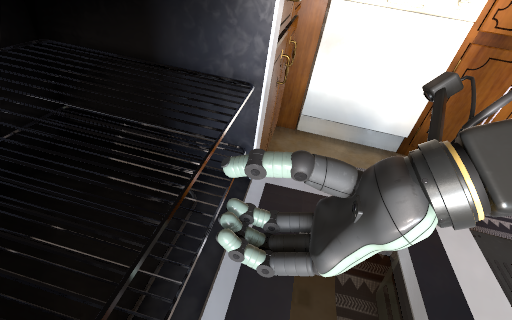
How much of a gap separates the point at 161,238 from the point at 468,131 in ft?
1.669

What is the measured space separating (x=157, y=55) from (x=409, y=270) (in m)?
0.684

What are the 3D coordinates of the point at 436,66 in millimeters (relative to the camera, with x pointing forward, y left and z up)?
(1206, -849, 440)

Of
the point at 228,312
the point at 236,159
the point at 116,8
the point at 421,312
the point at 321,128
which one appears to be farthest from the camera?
the point at 321,128

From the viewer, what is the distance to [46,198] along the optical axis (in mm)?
553

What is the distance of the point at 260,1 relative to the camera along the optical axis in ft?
1.451

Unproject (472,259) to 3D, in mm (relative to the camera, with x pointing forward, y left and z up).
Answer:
(536, -453, -208)

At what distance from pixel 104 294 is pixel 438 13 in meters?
1.484

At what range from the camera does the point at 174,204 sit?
0.248 meters

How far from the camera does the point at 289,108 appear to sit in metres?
1.545

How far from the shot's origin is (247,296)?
1.416 ft

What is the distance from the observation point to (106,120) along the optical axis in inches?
24.94

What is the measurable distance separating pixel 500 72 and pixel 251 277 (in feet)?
4.879

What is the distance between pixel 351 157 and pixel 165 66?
118.9 cm

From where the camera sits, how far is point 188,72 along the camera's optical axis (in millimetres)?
535

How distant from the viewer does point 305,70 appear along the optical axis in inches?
54.98

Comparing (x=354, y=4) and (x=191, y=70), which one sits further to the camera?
(x=354, y=4)

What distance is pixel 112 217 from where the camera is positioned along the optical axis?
53.7 cm

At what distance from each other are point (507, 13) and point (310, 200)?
1235 mm

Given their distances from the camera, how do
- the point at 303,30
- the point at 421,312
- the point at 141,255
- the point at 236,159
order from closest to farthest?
the point at 141,255, the point at 236,159, the point at 421,312, the point at 303,30

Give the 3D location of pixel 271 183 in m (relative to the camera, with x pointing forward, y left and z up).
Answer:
(0.664, -0.040, -0.061)

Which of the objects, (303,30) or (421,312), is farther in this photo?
(303,30)

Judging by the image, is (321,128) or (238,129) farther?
(321,128)
